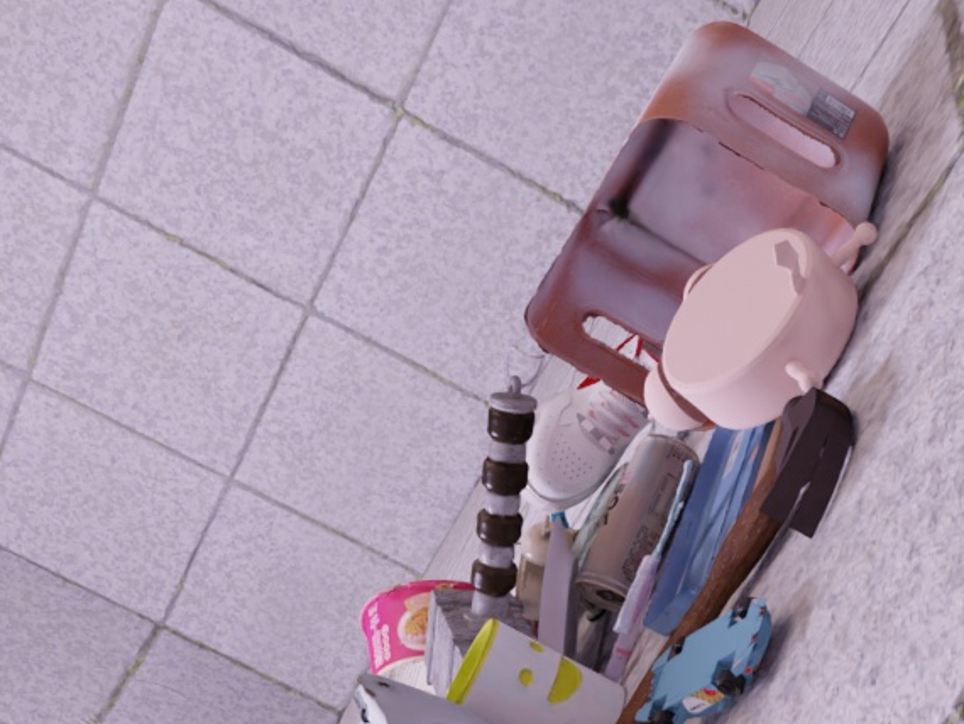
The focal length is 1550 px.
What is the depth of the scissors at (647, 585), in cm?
107.0
